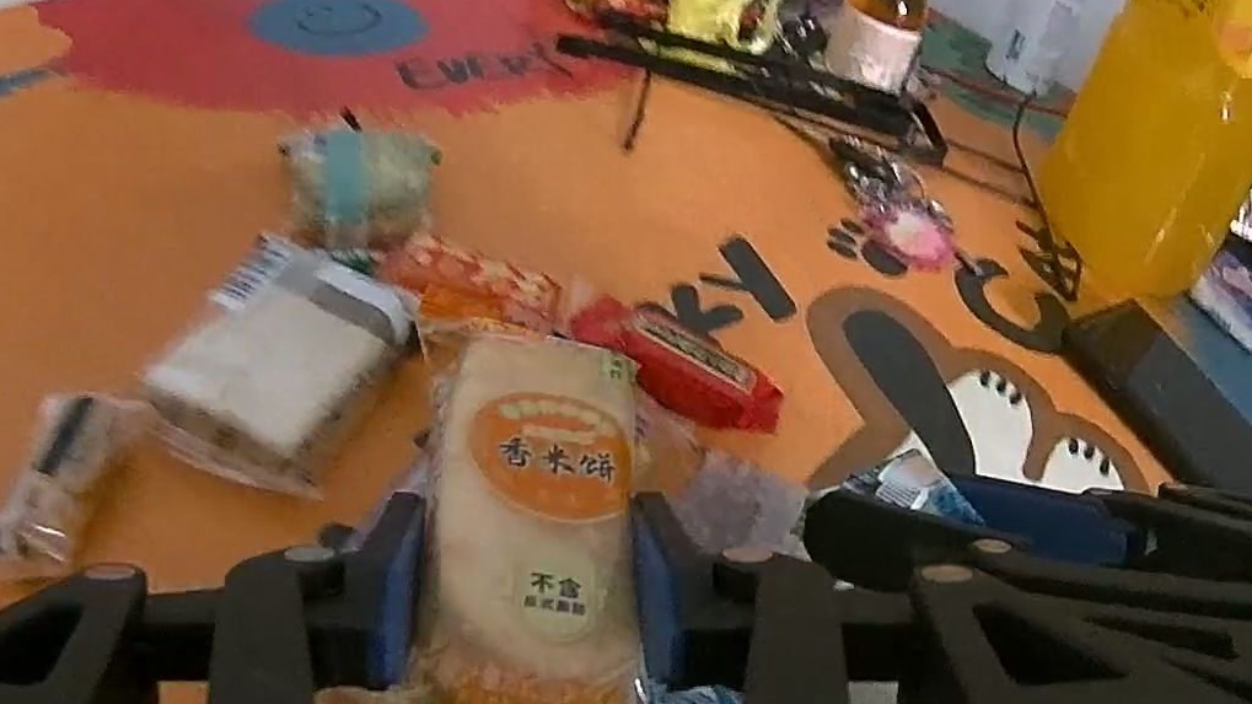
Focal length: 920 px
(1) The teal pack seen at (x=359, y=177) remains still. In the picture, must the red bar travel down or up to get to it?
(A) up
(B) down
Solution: A
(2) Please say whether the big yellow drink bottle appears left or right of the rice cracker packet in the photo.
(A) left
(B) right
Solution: B
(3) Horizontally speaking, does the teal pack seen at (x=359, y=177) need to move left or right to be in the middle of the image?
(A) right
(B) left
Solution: A
